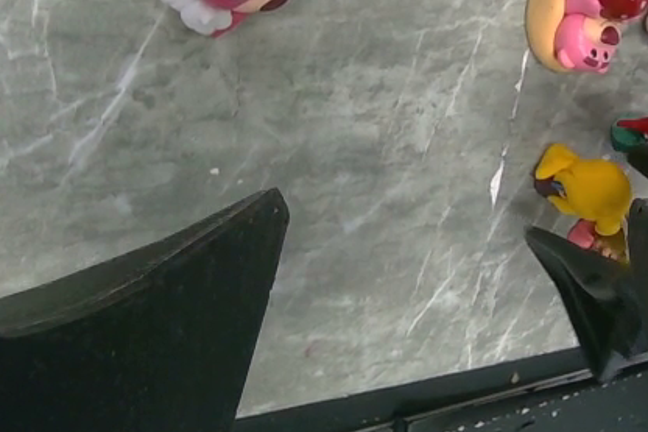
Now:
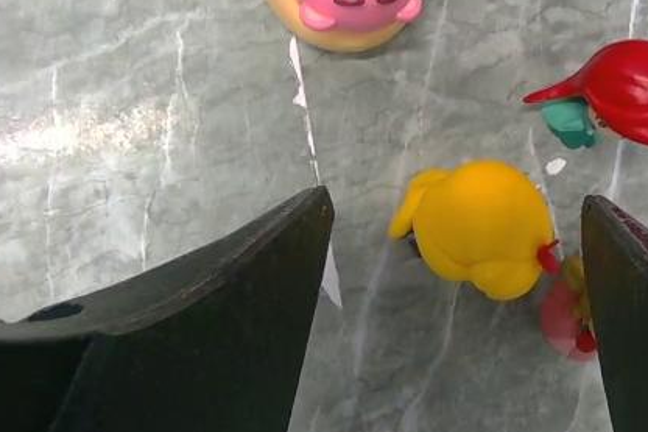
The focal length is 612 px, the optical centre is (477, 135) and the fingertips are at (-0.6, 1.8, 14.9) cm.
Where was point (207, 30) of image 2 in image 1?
[494, 32]
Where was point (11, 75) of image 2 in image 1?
[403, 30]
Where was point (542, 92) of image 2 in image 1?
[624, 122]
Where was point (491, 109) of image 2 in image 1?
[593, 118]
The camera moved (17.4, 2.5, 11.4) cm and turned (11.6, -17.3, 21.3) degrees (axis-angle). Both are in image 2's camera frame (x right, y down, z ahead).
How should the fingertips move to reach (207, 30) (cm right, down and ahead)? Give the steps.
Same point in image 1: (494, 32)
Lens distortion: small
Corrected for the turn = (494, 32) rotated by (-11.6, 17.3, -21.3) degrees = (663, 119)
Shift in x = 663 − 207 = 456 px
Pixels from centre = 663 − 477 = 186 px
Depth = (focal length × move right − pixels from centre × move ahead) ÷ shift = (612 × 17.4 − 186 × 11.4) ÷ 456 = (10648.8 − 2120.4) ÷ 456 = 8528.4 ÷ 456 = 18.7 cm
Right of the camera = (x − centre x) × depth ÷ focal length = (207 − 477) × 18.7 ÷ 612 = -8.2 cm
Down from the camera = (y − centre y) × depth ÷ focal length = (30 − 135) × 18.7 ÷ 612 = -3.2 cm
From the fingertips = (right, down, depth) − fingertips = (-8.2, -3.2, 18.7) − (-0.6, 1.8, 14.9) = (-7.6, -5.0, 3.8) cm
Would the fingertips close on that exact spot? no
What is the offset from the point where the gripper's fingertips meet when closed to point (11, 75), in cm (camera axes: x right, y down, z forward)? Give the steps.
Same point in image 1: (403, 30)
Lens distortion: small
Corrected for the turn = (403, 30) rotated by (-11.6, 17.3, -21.3) degrees = (575, 152)
Shift in x = 575 − 11 = 564 px
Pixels from centre = 575 − 477 = 98 px
Depth = (focal length × move right − pixels from centre × move ahead) ÷ shift = (612 × 17.4 − 98 × 11.4) ÷ 564 = (10648.8 − 1117.2) ÷ 564 = 9531.6 ÷ 564 = 16.9 cm
Right of the camera ≈ -13.1 cm
Down from the camera ≈ -1.7 cm
From the fingertips = (right, down, depth) − fingertips = (-13.1, -1.7, 16.9) − (-0.6, 1.8, 14.9) = (-12.5, -3.5, 2.0) cm
Would the fingertips close on that exact spot? no
